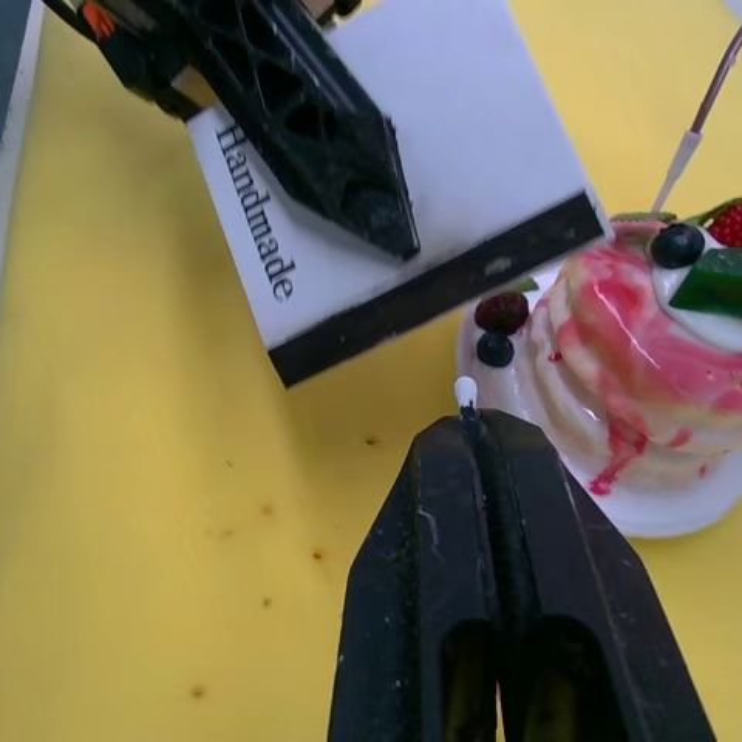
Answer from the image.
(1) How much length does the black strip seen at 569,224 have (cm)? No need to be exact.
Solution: about 8cm
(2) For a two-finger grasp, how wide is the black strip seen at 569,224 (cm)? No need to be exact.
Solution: about 1cm
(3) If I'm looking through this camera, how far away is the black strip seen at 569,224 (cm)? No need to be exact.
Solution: about 13cm
